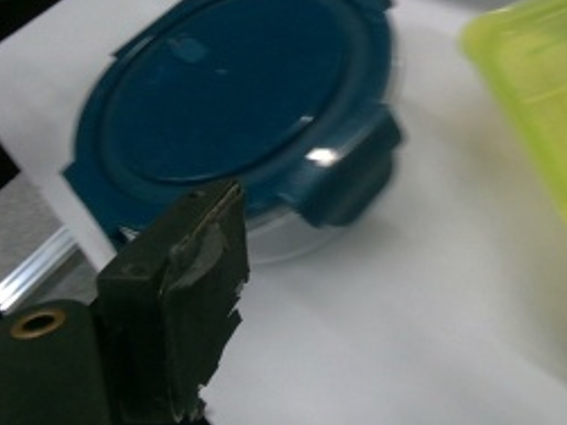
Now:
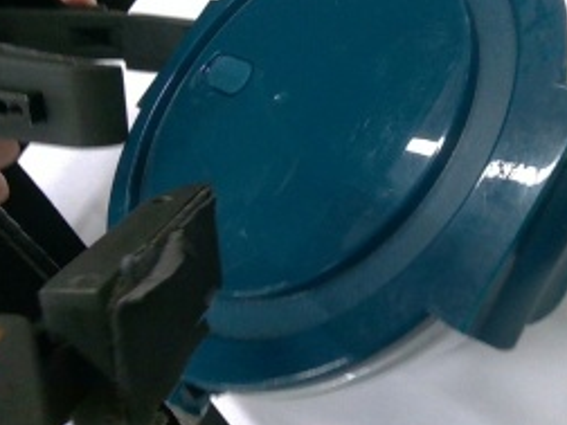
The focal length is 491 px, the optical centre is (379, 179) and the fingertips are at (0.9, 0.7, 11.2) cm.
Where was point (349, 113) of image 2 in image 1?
[264, 89]
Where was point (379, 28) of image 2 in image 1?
[296, 45]
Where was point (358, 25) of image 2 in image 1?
[284, 41]
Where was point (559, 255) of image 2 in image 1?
[352, 183]
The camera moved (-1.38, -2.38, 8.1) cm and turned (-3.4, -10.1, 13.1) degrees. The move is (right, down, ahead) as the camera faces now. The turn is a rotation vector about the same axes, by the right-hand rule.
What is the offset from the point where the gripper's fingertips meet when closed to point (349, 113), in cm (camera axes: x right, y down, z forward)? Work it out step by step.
Same point in image 1: (264, 89)
Lens distortion: small
Corrected for the turn = (264, 89) rotated by (3.4, 10.1, -13.1) degrees = (331, 80)
Parallax in y = 80 - 113 = -33 px
Pixels from centre = 80 - 179 = -99 px
Depth = (focal length * move down - pixels from centre * move ahead) / parallax = (491 * (-2.38) - (-99) * 8.1) / (-33) = (-1168.58 - (-801.9)) / (-33) = -366.68 / (-33) = 11.1 cm
Right of the camera = (x - centre x) * depth / focal length = (349 - 379) * 11.1 / 491 = -0.7 cm
Down from the camera = (y - centre y) * depth / focal length = (113 - 179) * 11.1 / 491 = -1.5 cm
Offset = (right, down, depth) - fingertips = (-0.7, -1.5, 11.1) - (0.9, 0.7, 11.2) = (-1.6, -2.2, -0.1) cm
If I closed now, would that point be between the fingertips? no
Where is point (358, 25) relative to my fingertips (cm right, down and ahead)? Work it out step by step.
Same point in image 1: (284, 41)
Lens distortion: small, but the parallax is too slight for a reliable depth
Depth ~ 12.9 cm
Right of the camera = (x - centre x) * depth / focal length = (358 - 379) * 12.9 / 491 = -0.6 cm
Down from the camera = (y - centre y) * depth / focal length = (25 - 179) * 12.9 / 491 = -4.0 cm
Offset = (right, down, depth) - fingertips = (-0.6, -4.0, 12.9) - (0.9, 0.7, 11.2) = (-1.5, -4.7, 1.7) cm
If I closed now, would that point be between the fingertips? no
